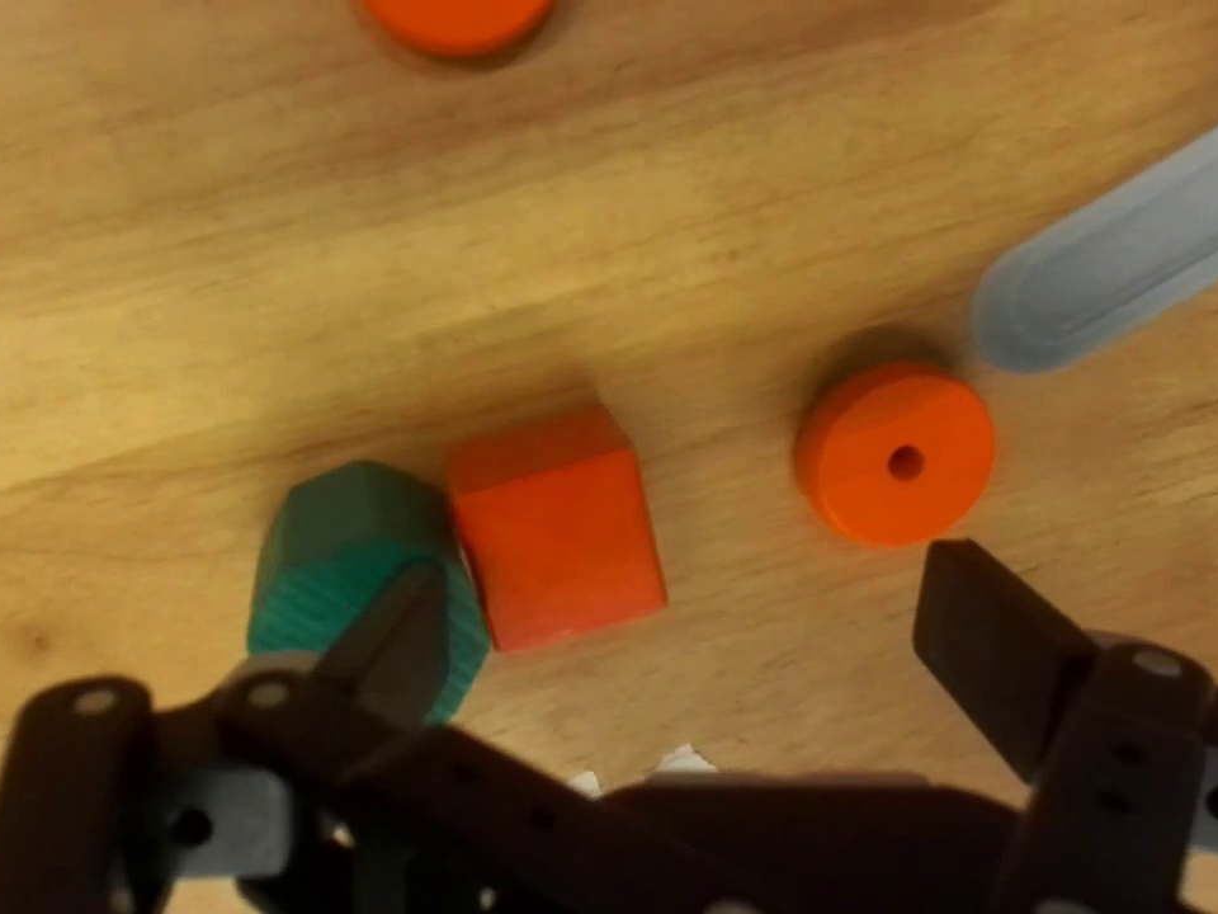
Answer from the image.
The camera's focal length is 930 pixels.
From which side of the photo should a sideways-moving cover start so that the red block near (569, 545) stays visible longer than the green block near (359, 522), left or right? left
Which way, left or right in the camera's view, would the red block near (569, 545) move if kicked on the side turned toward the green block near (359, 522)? right
